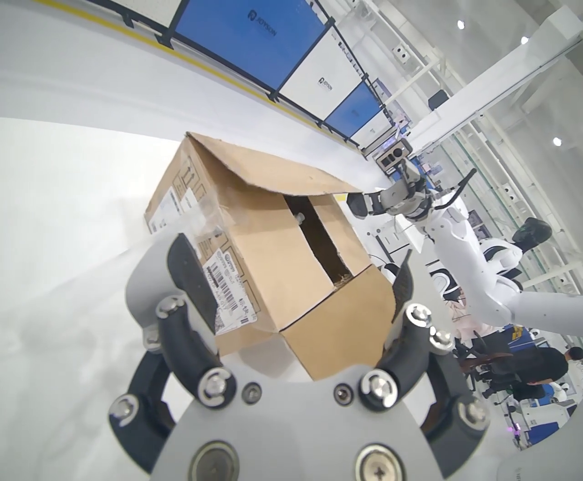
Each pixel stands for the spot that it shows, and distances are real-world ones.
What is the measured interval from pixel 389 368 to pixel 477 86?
20.700ft

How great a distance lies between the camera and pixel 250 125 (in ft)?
7.264

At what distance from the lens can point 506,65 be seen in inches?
144.36

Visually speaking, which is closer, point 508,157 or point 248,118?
point 248,118

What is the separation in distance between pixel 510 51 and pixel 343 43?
3907mm

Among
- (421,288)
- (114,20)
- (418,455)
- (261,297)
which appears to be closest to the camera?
(418,455)

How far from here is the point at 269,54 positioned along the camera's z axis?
234.0 cm

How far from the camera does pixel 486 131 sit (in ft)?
16.327

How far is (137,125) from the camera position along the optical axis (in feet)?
4.044

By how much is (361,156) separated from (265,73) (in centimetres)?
340.4

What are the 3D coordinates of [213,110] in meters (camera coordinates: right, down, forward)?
(-0.744, -1.148, 1.883)

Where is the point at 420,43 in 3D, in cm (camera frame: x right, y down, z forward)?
(262.6, -424.6, 435.4)

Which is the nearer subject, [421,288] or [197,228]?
[421,288]

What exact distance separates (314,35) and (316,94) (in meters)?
0.887

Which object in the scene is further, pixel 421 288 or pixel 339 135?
pixel 339 135

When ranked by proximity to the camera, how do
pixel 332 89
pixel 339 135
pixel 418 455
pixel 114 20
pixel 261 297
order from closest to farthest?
pixel 418 455, pixel 261 297, pixel 114 20, pixel 332 89, pixel 339 135

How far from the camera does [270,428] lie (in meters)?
0.050

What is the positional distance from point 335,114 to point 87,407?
177.03 inches

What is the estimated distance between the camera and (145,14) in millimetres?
1552

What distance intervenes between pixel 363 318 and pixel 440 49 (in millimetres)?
6655

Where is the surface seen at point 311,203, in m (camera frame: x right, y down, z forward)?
(0.024, -0.063, 0.369)

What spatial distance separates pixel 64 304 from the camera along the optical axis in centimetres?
22.2

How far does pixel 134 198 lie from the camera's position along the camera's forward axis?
1.086ft
